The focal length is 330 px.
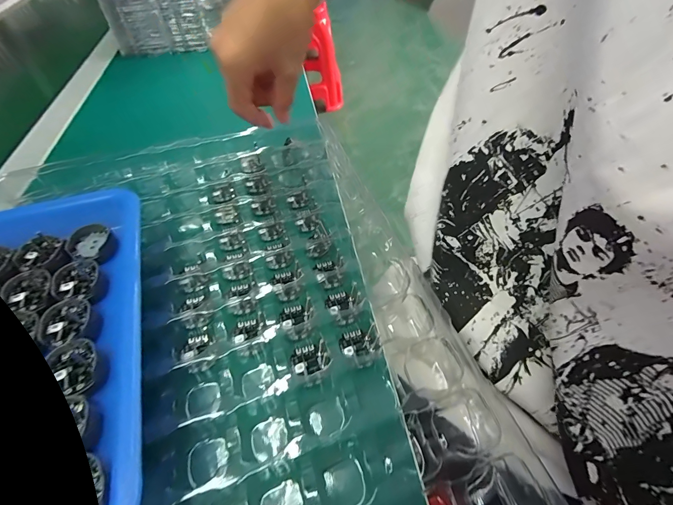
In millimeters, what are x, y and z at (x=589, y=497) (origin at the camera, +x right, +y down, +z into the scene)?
(156, 151, 203)

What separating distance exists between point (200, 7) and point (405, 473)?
63.5cm

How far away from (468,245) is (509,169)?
0.057m

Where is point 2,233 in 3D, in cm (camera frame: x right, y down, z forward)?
(-22.0, -1.2, 21.6)

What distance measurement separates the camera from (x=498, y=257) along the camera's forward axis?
0.235 meters

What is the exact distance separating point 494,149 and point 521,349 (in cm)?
14.8

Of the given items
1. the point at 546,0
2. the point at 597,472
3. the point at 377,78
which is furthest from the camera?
the point at 377,78

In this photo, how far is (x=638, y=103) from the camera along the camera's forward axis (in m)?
0.124

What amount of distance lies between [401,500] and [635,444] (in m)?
0.129

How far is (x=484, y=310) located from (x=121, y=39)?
2.059 ft

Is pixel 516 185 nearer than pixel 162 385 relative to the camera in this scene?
No

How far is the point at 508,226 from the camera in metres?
0.226

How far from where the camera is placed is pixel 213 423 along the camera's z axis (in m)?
0.181

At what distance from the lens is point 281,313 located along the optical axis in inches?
8.76

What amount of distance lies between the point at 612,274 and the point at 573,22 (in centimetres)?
12.1

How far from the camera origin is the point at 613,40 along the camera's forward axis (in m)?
0.125

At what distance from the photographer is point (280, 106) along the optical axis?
28.8 centimetres

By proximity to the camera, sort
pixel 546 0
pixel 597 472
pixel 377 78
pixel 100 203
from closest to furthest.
pixel 546 0 < pixel 597 472 < pixel 100 203 < pixel 377 78

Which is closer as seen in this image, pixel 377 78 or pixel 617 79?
pixel 617 79

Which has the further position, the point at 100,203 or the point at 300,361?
the point at 100,203

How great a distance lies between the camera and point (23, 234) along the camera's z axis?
21.7 centimetres

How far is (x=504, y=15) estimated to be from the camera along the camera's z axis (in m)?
0.176

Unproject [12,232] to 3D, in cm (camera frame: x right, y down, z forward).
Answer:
(-21.4, -1.3, 21.6)
